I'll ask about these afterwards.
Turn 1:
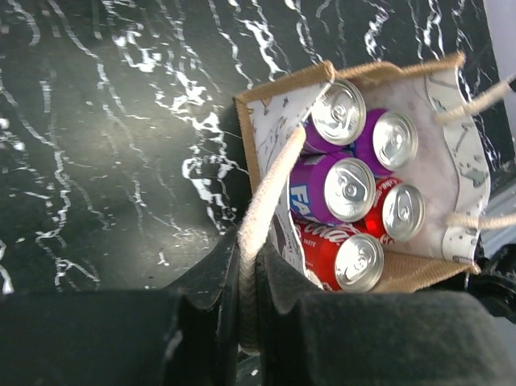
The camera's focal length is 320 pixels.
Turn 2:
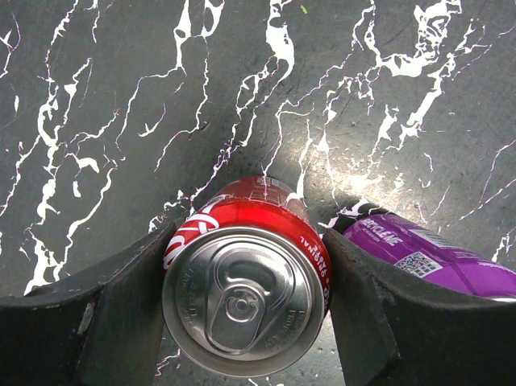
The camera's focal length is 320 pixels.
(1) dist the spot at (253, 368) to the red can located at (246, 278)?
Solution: ~3.3 cm
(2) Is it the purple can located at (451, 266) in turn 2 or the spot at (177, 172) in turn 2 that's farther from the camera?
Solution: the spot at (177, 172) in turn 2
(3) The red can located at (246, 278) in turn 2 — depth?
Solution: ~10.0 cm
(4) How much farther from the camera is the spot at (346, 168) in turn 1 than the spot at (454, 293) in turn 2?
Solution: 18.2 cm
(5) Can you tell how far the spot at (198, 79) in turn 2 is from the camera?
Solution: ~20.4 cm
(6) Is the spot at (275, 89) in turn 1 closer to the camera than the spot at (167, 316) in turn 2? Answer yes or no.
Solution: no
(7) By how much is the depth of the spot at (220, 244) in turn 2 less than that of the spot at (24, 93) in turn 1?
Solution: 16.8 cm
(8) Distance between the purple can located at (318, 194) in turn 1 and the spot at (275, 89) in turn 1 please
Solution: ~9.2 cm
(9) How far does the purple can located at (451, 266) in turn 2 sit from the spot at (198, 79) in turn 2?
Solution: ~17.3 cm
